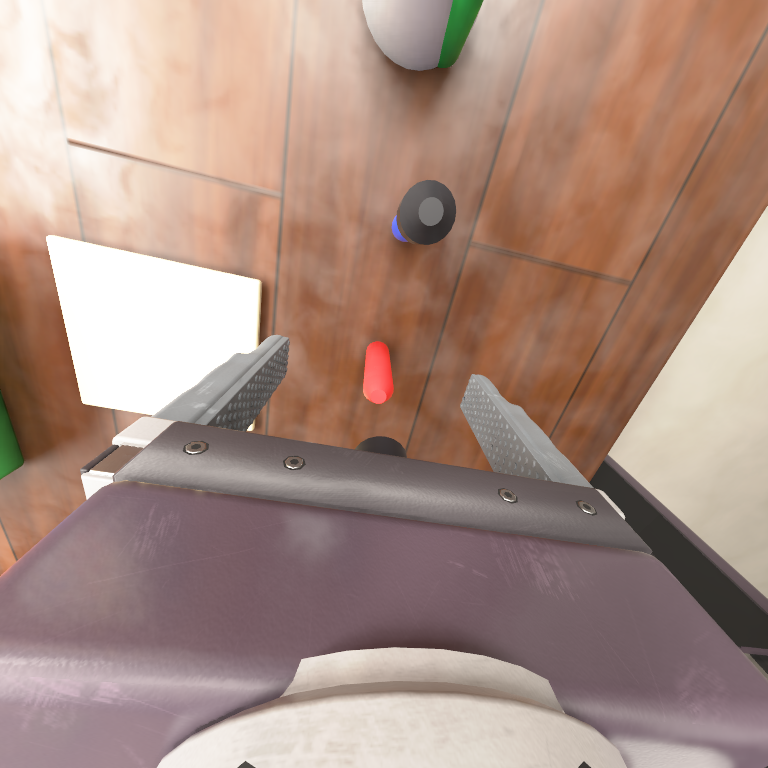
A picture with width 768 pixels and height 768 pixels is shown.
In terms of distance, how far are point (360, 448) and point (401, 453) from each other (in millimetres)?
17

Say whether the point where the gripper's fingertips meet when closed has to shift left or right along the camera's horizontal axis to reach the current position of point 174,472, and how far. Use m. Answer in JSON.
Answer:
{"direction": "left", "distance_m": 0.037}

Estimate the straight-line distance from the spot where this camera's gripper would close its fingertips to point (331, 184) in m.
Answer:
0.141

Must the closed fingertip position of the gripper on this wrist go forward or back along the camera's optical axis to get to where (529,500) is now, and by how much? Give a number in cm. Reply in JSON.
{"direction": "back", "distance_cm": 11.3}

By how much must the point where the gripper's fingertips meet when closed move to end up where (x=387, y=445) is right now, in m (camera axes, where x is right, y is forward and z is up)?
(0.004, -0.062, -0.031)

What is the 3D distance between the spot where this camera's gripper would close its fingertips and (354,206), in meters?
0.128

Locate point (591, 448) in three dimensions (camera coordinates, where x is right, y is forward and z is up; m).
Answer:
(0.216, 0.315, -0.067)

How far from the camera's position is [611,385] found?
11.21 inches

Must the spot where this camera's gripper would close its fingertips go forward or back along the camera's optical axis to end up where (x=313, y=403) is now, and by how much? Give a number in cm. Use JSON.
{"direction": "forward", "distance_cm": 9.9}

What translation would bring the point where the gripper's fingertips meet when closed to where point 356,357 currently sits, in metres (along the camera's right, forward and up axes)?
(-0.022, 0.081, 0.017)

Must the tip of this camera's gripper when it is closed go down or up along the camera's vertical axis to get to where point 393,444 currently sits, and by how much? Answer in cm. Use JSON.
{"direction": "down", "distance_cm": 3.1}

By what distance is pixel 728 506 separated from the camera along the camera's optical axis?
1.555m

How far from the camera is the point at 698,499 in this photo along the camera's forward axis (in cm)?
152.9

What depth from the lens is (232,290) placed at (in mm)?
233

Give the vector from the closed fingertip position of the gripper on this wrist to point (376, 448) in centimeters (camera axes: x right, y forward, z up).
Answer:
(0.0, -6.5, -3.2)

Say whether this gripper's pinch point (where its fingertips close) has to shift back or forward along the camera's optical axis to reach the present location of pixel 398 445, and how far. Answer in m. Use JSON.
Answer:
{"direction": "back", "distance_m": 0.058}

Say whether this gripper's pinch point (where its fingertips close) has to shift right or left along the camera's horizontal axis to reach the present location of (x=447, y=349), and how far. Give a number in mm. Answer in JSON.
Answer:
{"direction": "right", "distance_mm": 58}

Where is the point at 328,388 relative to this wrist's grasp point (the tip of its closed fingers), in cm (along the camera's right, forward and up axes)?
(-4.8, 9.3, -1.0)
